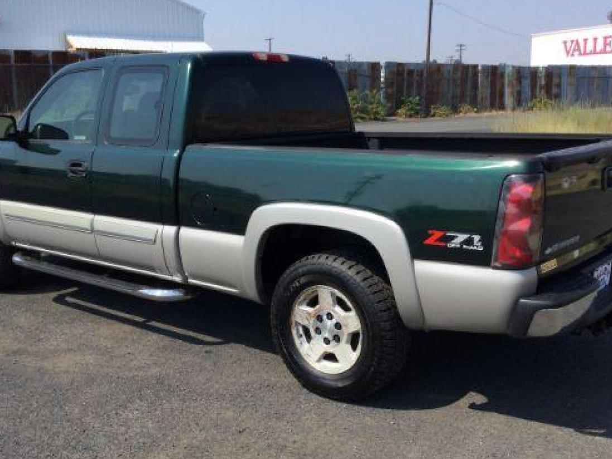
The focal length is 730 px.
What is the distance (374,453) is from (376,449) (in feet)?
0.14

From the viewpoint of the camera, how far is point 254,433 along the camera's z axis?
146 inches

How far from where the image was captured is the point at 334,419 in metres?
3.88

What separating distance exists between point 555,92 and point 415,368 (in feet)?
113

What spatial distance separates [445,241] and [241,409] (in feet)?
4.78

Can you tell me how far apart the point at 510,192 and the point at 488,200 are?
10 centimetres

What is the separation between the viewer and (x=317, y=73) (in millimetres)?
5571

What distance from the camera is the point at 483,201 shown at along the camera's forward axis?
3.37 meters

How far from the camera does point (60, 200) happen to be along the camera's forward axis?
209 inches

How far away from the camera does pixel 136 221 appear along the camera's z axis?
4.79m

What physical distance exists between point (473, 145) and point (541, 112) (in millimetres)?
15083

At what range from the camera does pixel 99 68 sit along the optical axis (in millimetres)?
5304

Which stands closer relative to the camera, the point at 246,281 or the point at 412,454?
the point at 412,454

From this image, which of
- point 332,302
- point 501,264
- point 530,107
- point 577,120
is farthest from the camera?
point 530,107

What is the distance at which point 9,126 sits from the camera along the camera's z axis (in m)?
5.70

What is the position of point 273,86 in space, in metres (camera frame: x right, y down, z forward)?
(-0.23, -1.01, 5.20)

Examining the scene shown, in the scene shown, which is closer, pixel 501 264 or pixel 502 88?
pixel 501 264

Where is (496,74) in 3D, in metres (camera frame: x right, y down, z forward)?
(9.02, -7.33, 35.03)

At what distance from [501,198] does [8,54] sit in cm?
2675

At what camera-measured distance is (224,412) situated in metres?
3.95

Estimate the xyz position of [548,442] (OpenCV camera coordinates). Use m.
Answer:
(1.19, 1.05, 3.60)

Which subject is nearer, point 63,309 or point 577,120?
point 63,309

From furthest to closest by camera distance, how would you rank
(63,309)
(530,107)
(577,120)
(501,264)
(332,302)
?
1. (530,107)
2. (577,120)
3. (63,309)
4. (332,302)
5. (501,264)
